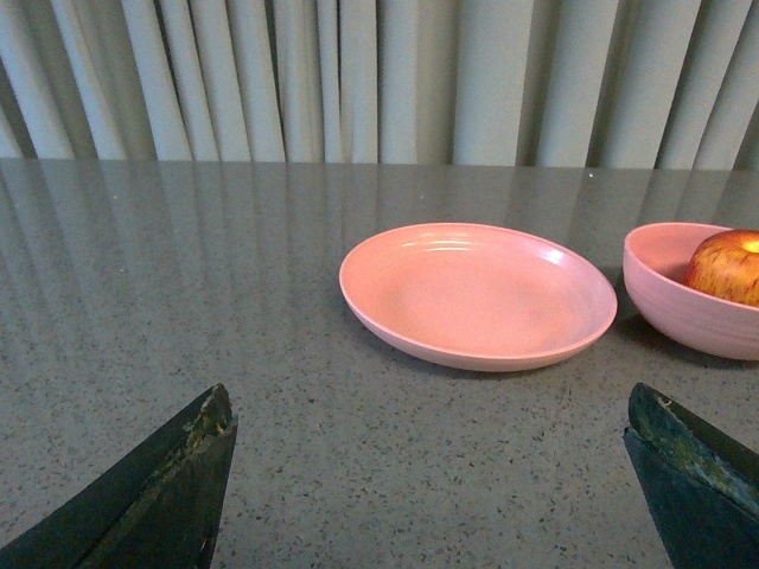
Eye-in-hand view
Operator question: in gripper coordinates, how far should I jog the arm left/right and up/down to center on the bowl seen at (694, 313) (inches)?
To center the bowl seen at (694, 313) on the tool axis, the gripper moves 7 inches to the right and 3 inches down.

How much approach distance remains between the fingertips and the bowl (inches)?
Roughly 6 inches.

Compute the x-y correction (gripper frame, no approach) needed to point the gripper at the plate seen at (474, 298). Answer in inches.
Go 2 inches to the right and 4 inches down.

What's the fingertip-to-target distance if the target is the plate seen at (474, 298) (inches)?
About 10 inches.

